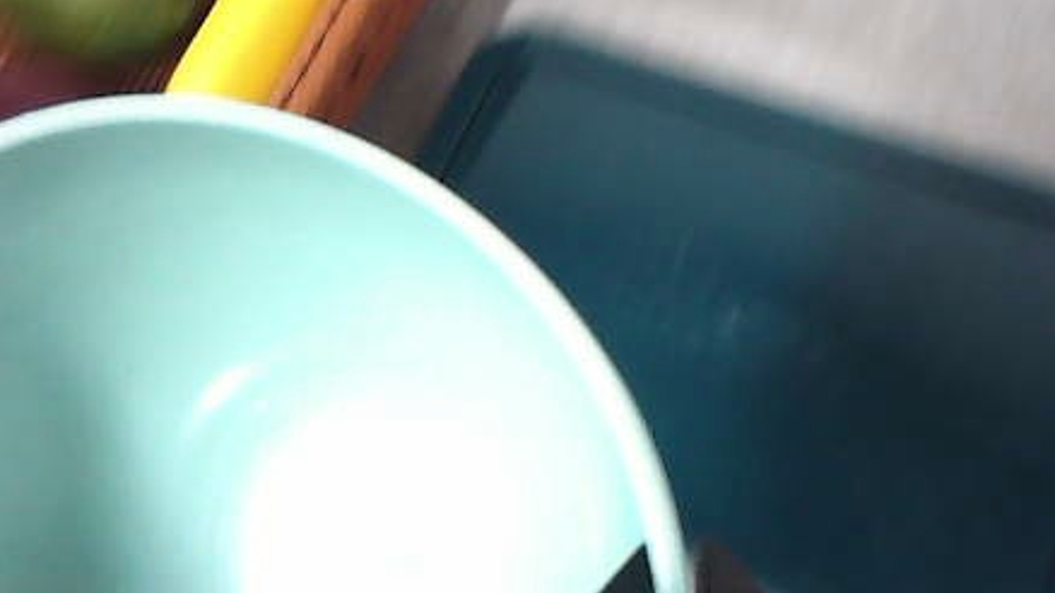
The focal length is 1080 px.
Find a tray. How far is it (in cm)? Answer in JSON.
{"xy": [899, 360], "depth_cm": 34.8}
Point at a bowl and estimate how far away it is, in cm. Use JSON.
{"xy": [266, 461], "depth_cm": 16.9}
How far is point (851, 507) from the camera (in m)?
0.337
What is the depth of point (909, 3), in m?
0.388
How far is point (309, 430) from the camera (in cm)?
16.8
